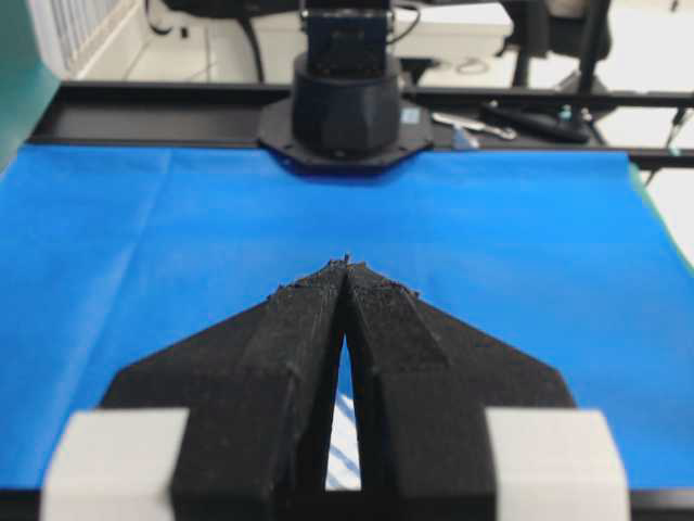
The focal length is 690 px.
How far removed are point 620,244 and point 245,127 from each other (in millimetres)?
466

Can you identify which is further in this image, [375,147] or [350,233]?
[375,147]

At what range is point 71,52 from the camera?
2.39 metres

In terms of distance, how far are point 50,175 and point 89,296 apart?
0.23m

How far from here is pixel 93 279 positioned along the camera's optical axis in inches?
23.63

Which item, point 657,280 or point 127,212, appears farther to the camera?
point 127,212

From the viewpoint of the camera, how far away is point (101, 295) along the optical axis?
0.58 metres

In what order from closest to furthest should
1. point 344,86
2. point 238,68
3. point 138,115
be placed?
point 344,86 < point 138,115 < point 238,68

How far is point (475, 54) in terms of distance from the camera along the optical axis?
144.7 cm

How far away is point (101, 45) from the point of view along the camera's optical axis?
8.833ft

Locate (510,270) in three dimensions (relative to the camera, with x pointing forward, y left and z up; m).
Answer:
(0.616, -0.157, -0.014)

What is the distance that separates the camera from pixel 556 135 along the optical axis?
2.832ft

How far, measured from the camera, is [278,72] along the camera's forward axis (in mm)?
1468

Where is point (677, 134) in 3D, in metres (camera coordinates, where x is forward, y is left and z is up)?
(0.920, -0.459, 0.163)

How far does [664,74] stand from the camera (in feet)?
8.71

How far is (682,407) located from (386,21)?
697mm

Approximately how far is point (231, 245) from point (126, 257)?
0.313 ft
